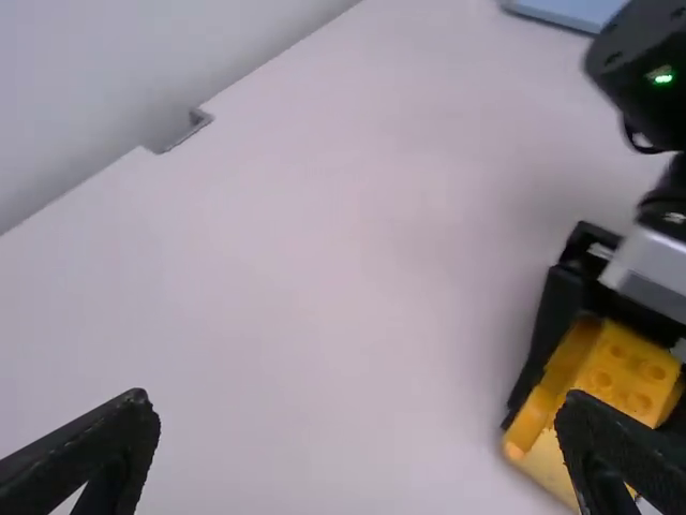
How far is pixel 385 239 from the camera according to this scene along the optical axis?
11.93 inches

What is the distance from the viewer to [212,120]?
0.398 m

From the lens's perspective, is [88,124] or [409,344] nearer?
[409,344]

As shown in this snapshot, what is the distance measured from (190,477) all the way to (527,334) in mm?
209

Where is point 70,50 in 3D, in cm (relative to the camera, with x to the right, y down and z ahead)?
(-22.1, -16.5, 32.5)

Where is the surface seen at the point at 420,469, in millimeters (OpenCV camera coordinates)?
(36, 108, 217)

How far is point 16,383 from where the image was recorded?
258 mm

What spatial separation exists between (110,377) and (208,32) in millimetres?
329

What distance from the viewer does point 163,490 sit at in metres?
0.219

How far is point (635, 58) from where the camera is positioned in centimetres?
16.7

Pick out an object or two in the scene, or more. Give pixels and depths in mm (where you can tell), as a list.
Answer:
- bracket [181,130]: 403 mm
- blue tray [568,10]

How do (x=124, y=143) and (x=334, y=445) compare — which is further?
(x=124, y=143)

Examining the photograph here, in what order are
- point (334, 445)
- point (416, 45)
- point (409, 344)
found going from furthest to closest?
point (416, 45) → point (409, 344) → point (334, 445)

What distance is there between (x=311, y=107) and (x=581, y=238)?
0.278 meters

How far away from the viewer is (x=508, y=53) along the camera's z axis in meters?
0.428

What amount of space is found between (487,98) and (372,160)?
0.439ft

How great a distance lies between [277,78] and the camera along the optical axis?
0.431 meters

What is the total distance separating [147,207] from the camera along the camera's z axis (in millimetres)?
338
